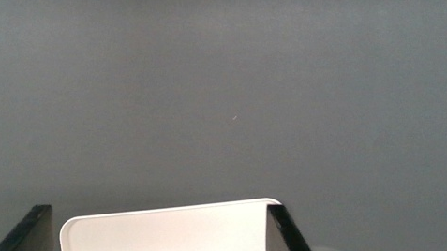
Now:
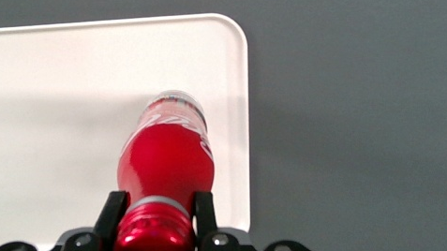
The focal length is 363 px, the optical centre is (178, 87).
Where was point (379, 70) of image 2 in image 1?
[368, 226]
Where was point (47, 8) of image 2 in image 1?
[165, 199]
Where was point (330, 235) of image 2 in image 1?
out of view
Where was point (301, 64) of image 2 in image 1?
[318, 224]
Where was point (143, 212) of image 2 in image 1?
out of view
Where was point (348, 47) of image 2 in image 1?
[346, 213]
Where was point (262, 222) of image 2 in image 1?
out of view
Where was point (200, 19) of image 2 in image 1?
[254, 201]
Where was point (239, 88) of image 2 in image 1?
hidden
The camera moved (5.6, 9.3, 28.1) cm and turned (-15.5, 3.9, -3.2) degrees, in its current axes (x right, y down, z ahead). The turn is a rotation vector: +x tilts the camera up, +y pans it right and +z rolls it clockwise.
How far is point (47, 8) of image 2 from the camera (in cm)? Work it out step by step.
In image 1: (165, 199)
Lens distortion: small
With the camera's turn undone = (165, 199) rotated by (15.5, -3.9, 3.2) degrees = (138, 96)
Parallax in x = 138 - 47 = 91 px
Pixels from centre = 138 - 178 = -40 px
Depth = (focal length * move right - pixels from centre * move ahead) / parallax = (363 * 5.6 - (-40) * 28.1) / 91 = (2032.8 - (-1124)) / 91 = 3156.8 / 91 = 34.7 cm
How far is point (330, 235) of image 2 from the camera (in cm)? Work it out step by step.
In image 1: out of view, so can't triangulate
Estimated depth ≈ 42.0 cm
